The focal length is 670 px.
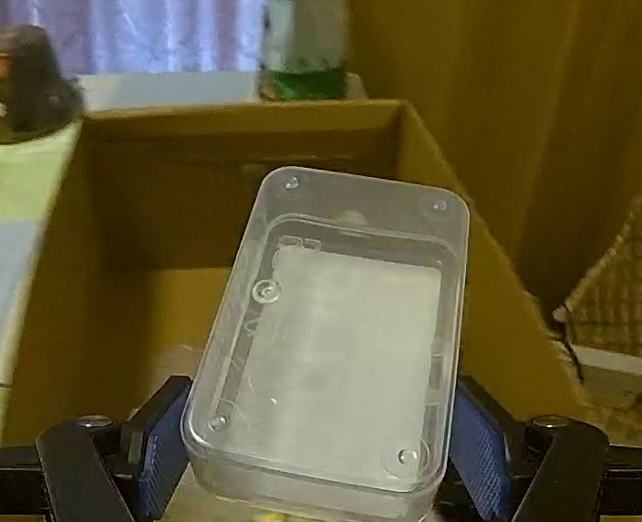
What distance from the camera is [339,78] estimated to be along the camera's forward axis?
62.1 cm

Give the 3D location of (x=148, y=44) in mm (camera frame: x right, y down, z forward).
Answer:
(-421, -523, 1565)

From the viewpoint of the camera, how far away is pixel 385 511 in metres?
0.121

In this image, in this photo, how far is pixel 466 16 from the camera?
75.9 cm

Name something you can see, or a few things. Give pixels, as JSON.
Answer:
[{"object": "clear plastic box", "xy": [333, 336]}]

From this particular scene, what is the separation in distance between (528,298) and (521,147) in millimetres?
656

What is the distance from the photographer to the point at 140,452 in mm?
104

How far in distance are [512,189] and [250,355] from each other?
2.772ft

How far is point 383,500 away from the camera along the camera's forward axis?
0.392 feet

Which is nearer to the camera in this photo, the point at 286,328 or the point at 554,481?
the point at 554,481

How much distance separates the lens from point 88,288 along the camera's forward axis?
0.397 metres

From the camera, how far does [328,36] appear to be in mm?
586

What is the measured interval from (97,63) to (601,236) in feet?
4.118

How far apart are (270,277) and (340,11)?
51.2 centimetres

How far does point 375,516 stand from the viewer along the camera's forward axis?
12.2cm

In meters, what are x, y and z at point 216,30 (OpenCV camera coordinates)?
(-0.252, -0.552, 1.567)

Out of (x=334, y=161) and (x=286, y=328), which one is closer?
(x=286, y=328)

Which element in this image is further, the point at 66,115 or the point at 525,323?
the point at 66,115
